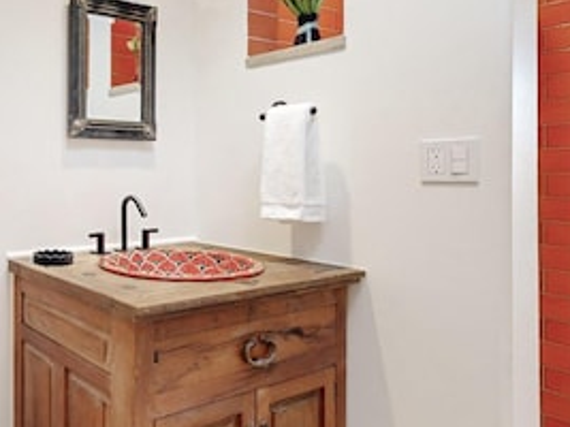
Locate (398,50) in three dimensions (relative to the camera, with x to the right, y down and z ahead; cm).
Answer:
(32, -49, 178)

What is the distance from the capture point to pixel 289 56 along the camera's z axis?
2.06m

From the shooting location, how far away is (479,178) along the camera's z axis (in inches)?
65.3

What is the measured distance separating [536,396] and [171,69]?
5.39 feet

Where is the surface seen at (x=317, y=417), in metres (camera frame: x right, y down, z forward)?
(0.08, 0.61, 1.86)

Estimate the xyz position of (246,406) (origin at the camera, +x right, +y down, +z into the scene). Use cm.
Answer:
(-12, 52, 164)

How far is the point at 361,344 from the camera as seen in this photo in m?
1.92

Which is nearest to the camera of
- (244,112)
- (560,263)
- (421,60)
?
(421,60)

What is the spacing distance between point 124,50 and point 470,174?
1298 mm

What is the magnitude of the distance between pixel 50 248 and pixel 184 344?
2.56 ft

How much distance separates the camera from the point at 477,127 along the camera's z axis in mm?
1655

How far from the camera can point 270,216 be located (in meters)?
1.93

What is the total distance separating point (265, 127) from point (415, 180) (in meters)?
0.50

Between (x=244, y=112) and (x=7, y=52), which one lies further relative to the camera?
(x=244, y=112)

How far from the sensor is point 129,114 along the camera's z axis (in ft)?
7.08

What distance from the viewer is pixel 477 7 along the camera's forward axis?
1.63 meters

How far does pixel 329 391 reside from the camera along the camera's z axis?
1.89 metres

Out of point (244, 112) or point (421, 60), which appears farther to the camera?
point (244, 112)

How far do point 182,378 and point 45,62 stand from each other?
1.20 meters

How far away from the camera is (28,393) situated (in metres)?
1.80

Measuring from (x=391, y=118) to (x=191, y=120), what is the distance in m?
0.93

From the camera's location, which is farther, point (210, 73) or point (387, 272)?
point (210, 73)

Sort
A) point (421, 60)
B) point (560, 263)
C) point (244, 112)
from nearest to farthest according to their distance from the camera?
point (421, 60), point (244, 112), point (560, 263)
